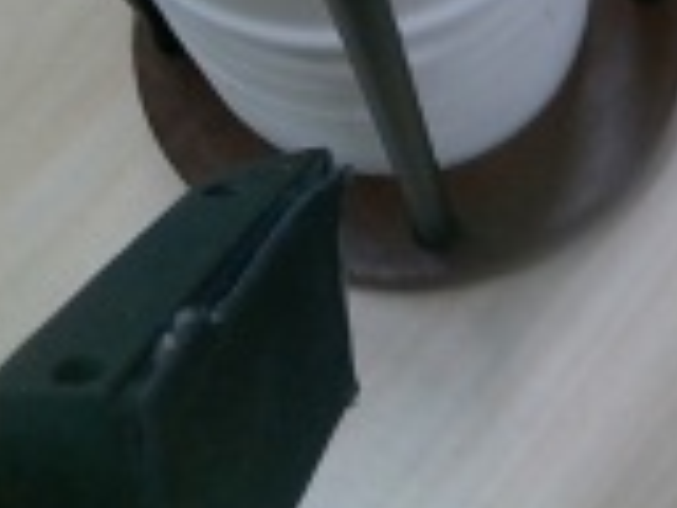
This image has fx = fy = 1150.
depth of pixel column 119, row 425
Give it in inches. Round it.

3 in

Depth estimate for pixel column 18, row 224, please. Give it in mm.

238 mm

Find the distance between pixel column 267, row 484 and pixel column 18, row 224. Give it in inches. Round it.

6 in

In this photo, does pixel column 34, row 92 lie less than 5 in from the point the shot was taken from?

No

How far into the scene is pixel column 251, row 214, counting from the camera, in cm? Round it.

9 cm

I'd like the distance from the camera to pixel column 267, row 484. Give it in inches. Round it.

3 in

